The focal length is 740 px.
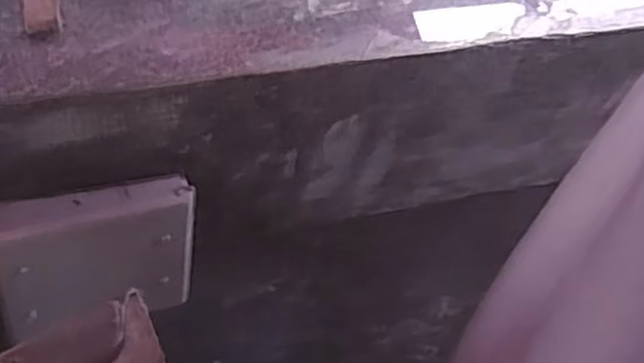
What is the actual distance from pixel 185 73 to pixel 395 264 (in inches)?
14.74

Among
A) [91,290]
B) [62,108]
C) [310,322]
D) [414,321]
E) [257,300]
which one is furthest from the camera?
[414,321]

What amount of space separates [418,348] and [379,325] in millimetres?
96

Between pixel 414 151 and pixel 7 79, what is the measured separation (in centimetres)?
25.9

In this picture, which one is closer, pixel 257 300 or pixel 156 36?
pixel 156 36

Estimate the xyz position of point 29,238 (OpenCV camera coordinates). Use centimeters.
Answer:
(-15.6, 3.1, 37.8)

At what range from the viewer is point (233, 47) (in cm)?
39.7

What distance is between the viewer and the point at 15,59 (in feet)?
1.18

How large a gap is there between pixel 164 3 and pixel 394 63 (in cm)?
13.6

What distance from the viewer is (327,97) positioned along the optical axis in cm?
42.0

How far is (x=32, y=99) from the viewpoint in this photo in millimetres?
343

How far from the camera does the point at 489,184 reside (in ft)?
1.82

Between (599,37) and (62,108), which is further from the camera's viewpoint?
(599,37)

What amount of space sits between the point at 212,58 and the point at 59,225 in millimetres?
123

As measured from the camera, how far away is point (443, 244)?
0.70 m

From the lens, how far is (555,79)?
19.01 inches

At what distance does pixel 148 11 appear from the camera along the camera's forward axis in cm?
40.7

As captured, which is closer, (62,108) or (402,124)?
(62,108)

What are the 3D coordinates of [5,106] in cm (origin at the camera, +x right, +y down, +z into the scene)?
(-15.4, -3.6, 34.0)

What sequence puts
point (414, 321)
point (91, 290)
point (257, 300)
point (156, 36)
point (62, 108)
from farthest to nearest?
point (414, 321) > point (257, 300) > point (91, 290) > point (156, 36) > point (62, 108)

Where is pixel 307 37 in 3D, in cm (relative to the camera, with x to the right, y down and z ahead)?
(-0.8, -8.1, 41.5)

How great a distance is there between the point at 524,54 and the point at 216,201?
0.668 feet

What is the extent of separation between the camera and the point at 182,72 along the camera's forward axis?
0.38 meters
